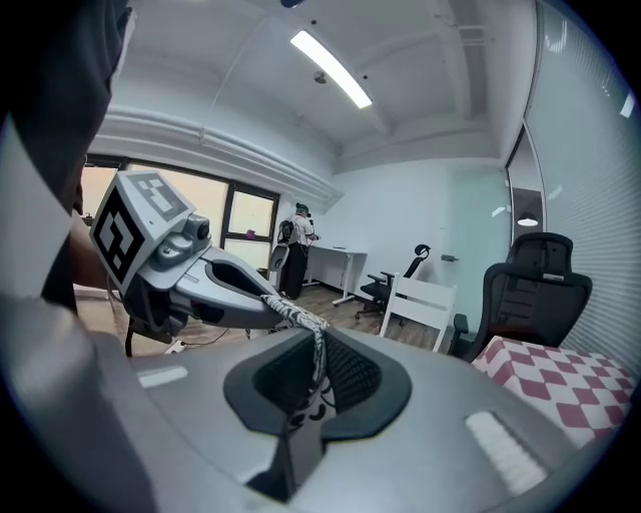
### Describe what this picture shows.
A fisheye view of a white-walled room shows a gripper with a black-and-white marker cube near a patterned strip, with office chairs, a checkered cloth and a person in the background.

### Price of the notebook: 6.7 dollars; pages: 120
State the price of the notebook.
The notebook costs 6.7 dollars.

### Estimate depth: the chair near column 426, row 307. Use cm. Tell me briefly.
Close to 73 centimetres.

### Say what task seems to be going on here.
Two grippers seem to be handling a strip of patterned black-and-white material.

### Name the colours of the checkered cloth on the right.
Dark red and white

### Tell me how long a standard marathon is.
A standard marathon is about 42.2 kilometres long.

